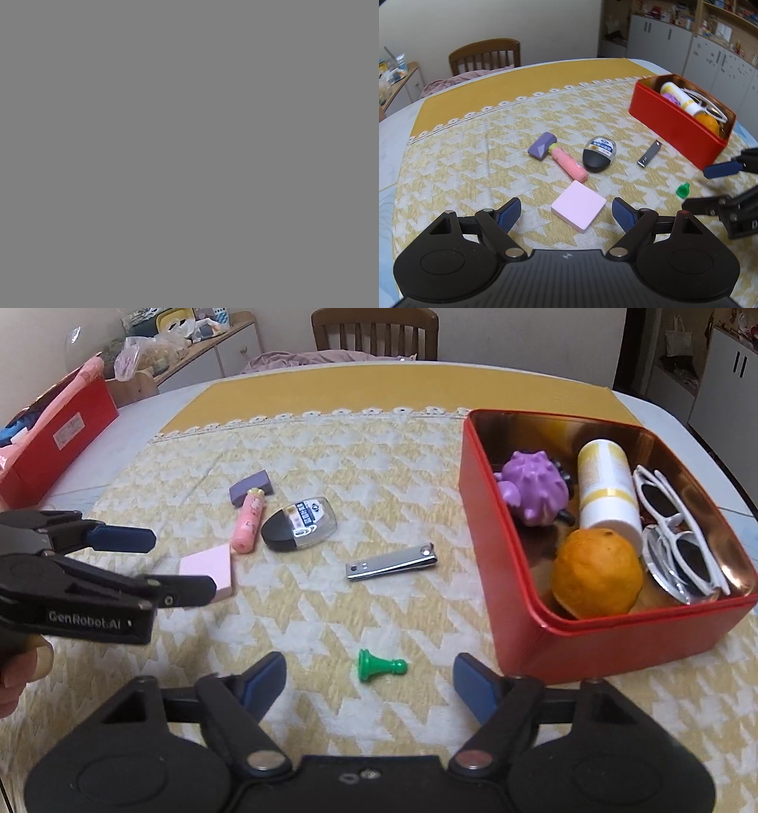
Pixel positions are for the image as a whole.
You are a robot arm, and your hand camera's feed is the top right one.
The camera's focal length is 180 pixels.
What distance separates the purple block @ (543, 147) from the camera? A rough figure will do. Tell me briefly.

The purple block @ (543, 147) sits 22 centimeters from the camera.

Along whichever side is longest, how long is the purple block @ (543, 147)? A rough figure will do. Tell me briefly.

End to end, the purple block @ (543, 147) spans about 4 centimeters.

